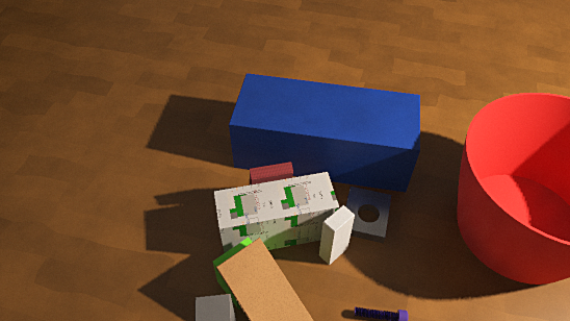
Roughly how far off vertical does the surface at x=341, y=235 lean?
0°
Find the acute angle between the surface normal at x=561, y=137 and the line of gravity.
79°
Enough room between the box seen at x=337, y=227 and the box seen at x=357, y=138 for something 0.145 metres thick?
No
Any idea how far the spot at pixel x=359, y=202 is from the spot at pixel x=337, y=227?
0.100 metres
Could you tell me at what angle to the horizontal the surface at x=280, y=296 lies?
28°
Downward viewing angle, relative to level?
52°
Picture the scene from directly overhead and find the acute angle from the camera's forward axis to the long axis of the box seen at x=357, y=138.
80°
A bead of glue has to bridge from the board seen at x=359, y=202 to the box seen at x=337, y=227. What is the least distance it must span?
0.009 metres
